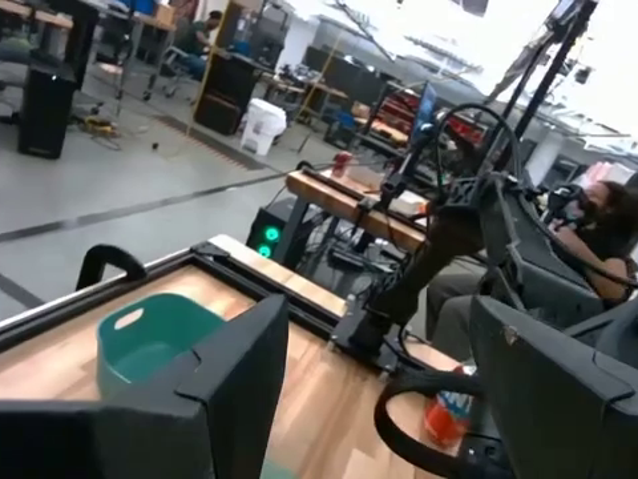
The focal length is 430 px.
Q1. What is the true 3D distance from pixel 106,201 to pixel 516,438?
[1] 320.9 centimetres [2] 478.3 centimetres
A1. 1

Q2. Is the camera closer to pixel 516,438 than to pixel 106,201?
[1] Yes [2] No
A2. 1

Q3. Pixel 335,387 is how far from the camera?
[1] 67.4 centimetres [2] 21.2 centimetres [3] 120.1 centimetres [4] 37.8 centimetres
A3. 1

Q4. Which is at a greater distance from the camera, pixel 257,174 or pixel 234,359?
[1] pixel 234,359 [2] pixel 257,174
A4. 2

